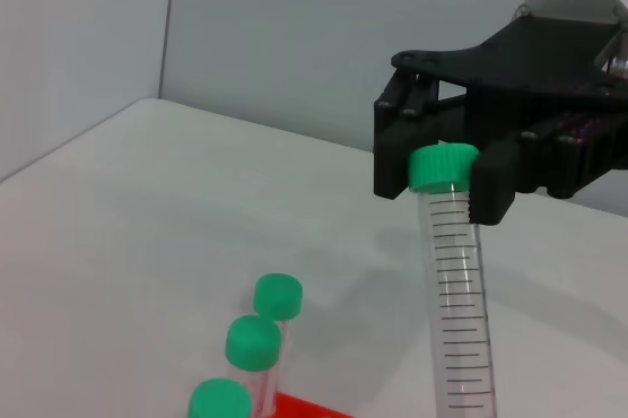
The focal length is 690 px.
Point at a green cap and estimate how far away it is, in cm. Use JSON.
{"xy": [255, 336], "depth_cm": 26.0}
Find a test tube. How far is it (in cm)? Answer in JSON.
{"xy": [278, 294], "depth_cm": 28.9}
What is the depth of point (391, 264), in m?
0.56
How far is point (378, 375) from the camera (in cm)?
43.3
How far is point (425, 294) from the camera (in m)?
0.53
